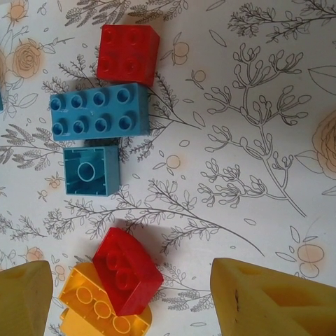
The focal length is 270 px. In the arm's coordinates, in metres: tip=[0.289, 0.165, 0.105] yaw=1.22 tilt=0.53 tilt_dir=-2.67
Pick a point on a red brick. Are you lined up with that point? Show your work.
Red brick: at (127, 269)
Where the gripper would land: (185, 211)
Gap right in the image ~ -0.032 m
Gap up in the image ~ -0.035 m
Image right, in the arm's axes = (cos(yaw), sin(yaw)) = (cos(1.22), sin(1.22)) = (0.344, 0.939)
Image up, in the arm's axes = (-sin(yaw), cos(yaw)) = (-0.939, 0.344)
Move = gap right * image right + gap up * image up = -0.032 * (0.344, 0.939) + (-0.035) * (-0.939, 0.344) = (0.022, -0.042) m
Goal = tip + move = (0.289, 0.165) + (0.022, -0.042) = (0.311, 0.123) m
Distance to move = sqrt(0.022**2 + (-0.042)**2) = 0.047 m
Lined up (within 0.02 m)? 0.047 >= 0.02, so no
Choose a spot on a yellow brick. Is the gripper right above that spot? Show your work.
Yellow brick: at (94, 308)
Where the gripper would land: (185, 211)
Gap right in the image ~ -0.058 m
Gap up in the image ~ -0.069 m
Image right, in the arm's axes = (cos(yaw), sin(yaw)) = (cos(1.22), sin(1.22)) = (0.344, 0.939)
Image up, in the arm's axes = (-sin(yaw), cos(yaw)) = (-0.939, 0.344)
Move = gap right * image right + gap up * image up = -0.058 * (0.344, 0.939) + (-0.069) * (-0.939, 0.344) = (0.045, -0.078) m
Goal = tip + move = (0.289, 0.165) + (0.045, -0.078) = (0.334, 0.087) m
Distance to move = sqrt(0.045**2 + (-0.078)**2) = 0.090 m
Lined up (within 0.02 m)? 0.090 >= 0.02, so no
